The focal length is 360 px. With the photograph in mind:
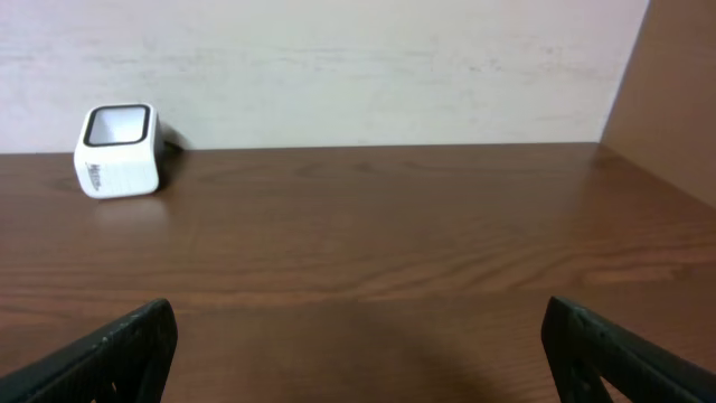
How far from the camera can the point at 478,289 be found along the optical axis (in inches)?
13.07

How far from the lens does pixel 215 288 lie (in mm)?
325

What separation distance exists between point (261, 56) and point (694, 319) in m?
0.57

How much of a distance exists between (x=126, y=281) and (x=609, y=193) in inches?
23.17

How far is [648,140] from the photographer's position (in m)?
0.56

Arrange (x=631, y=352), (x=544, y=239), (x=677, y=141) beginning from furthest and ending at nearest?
(x=677, y=141) > (x=544, y=239) > (x=631, y=352)

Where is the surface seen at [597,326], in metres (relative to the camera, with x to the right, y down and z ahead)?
(0.049, 0.026, 0.073)

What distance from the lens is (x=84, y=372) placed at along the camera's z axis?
63 mm

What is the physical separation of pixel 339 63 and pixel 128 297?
0.40 metres

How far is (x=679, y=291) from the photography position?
13.23 inches

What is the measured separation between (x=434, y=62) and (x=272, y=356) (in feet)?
1.53

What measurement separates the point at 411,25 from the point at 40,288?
1.730 ft

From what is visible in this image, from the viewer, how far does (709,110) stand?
47.1cm

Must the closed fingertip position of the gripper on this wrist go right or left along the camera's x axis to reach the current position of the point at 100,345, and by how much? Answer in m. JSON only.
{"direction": "left", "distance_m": 0.048}

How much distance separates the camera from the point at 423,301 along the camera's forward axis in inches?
12.53

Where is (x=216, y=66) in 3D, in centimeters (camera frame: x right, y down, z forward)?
(-19.9, -19.2, 52.0)

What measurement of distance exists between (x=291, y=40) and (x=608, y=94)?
0.53 meters

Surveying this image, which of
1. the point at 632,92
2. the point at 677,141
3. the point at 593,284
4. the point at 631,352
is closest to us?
the point at 631,352

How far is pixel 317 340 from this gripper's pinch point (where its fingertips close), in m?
0.20

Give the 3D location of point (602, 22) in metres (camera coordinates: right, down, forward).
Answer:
(0.377, -0.269, 0.546)

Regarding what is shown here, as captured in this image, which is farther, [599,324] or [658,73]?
[658,73]

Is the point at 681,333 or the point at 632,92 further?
the point at 632,92

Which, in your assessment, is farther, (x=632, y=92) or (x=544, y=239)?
(x=632, y=92)

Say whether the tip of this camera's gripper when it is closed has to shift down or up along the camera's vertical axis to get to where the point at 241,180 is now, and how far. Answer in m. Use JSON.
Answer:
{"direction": "up", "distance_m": 0.061}

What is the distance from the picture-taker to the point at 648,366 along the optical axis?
0.197 ft

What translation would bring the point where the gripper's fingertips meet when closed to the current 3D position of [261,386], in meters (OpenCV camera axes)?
(-0.064, 0.094, 0.154)

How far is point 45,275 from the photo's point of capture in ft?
1.09
